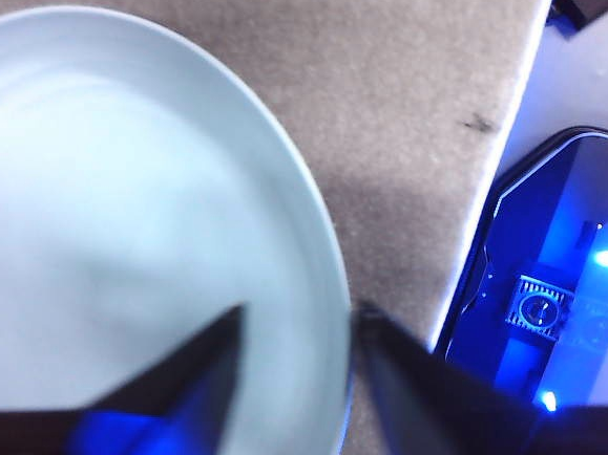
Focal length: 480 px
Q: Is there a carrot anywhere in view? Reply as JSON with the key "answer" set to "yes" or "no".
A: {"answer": "no"}
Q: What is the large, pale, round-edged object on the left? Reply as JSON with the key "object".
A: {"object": "plate or shallow dish"}
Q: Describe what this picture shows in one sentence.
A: A pale plate or shallow dish sits on a brownish surface, with blurry dark gripper fingers at the bottom and a dark item lit by bright blue lights on the right.
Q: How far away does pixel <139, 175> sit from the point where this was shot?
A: Roughly 16.3 centimetres
